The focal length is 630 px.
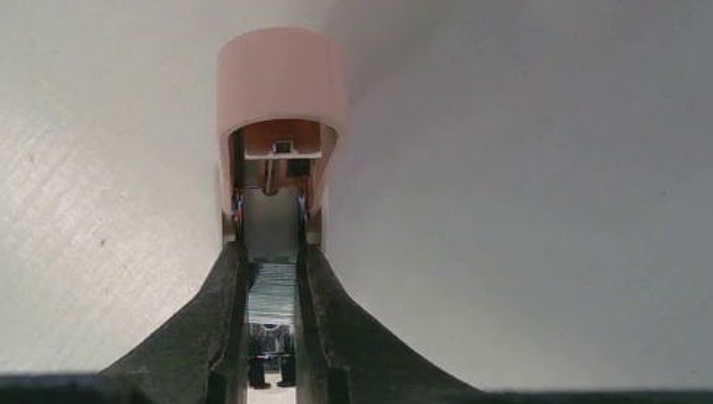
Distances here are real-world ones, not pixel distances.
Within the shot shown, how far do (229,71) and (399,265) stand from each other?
0.076 metres

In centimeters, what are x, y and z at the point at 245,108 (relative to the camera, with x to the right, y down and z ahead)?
(-2.2, -1.8, 12.0)

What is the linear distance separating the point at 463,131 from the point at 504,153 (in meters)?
0.012

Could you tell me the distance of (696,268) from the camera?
17.7 cm

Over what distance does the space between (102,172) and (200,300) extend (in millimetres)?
81

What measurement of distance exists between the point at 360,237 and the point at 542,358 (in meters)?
0.062

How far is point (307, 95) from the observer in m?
0.122

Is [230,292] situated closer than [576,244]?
Yes

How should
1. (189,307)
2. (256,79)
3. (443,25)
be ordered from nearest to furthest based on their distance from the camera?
(189,307)
(256,79)
(443,25)

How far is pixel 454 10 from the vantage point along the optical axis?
0.523ft

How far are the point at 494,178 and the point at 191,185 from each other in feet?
0.267

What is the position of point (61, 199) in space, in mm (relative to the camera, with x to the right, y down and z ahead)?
(-84, -1, 169)

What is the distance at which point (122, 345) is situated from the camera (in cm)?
18.0

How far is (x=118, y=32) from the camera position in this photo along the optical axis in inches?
6.22

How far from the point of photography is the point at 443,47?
161mm

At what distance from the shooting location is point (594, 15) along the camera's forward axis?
16.1 cm

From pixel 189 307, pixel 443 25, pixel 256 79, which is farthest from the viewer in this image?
pixel 443 25

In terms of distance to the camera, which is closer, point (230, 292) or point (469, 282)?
point (230, 292)

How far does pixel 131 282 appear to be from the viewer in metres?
0.175

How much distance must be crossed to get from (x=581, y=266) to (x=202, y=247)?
0.338 feet

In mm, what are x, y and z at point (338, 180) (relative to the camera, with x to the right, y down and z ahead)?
(-5, -6, 169)

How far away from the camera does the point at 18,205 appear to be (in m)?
0.168
